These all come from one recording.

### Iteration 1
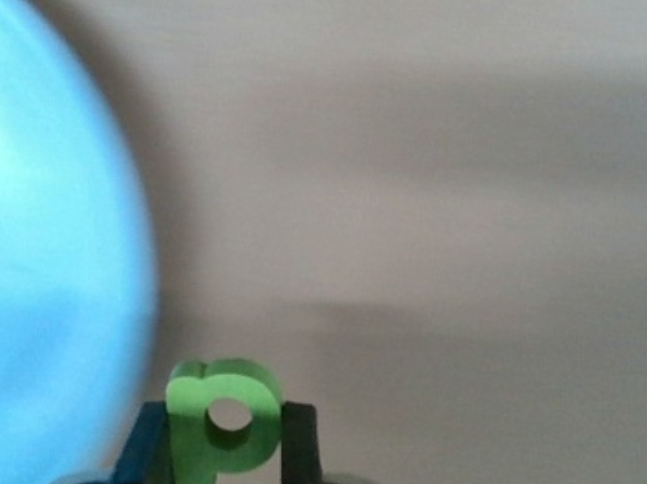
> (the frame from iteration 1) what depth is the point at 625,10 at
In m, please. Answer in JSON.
{"estimate_m": 0.195}
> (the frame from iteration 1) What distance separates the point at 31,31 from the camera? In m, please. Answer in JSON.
{"estimate_m": 0.171}

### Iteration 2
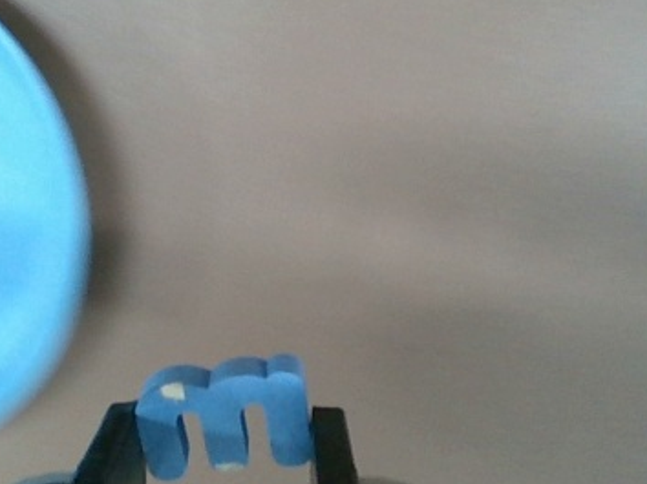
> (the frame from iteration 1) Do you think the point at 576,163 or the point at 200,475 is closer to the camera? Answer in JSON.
{"estimate": "point at 200,475"}
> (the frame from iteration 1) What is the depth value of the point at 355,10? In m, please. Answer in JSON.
{"estimate_m": 0.195}

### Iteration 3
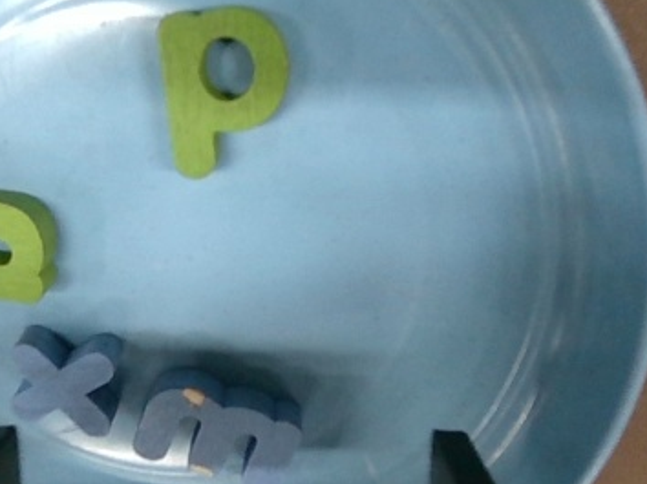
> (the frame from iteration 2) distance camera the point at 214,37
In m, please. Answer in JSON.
{"estimate_m": 0.251}
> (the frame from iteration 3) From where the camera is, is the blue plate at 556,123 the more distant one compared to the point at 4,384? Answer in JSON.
{"estimate": false}
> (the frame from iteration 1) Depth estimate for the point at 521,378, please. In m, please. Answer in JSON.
{"estimate_m": 0.225}
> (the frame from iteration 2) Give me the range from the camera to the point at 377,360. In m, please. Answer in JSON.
{"estimate_m": 0.282}
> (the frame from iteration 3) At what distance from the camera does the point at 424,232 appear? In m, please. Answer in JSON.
{"estimate_m": 0.154}
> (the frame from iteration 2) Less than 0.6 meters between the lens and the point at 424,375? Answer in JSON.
{"estimate": true}
